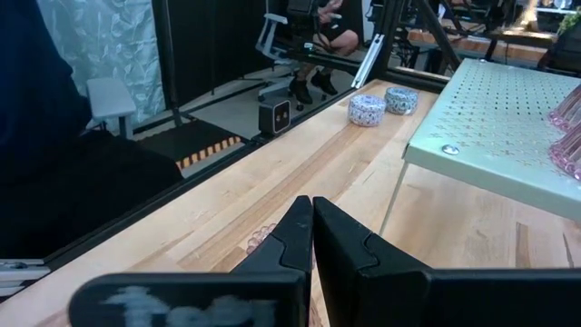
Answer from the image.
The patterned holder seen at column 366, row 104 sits 49.2 cm from the camera.
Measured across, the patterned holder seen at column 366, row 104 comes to 5.9 cm.
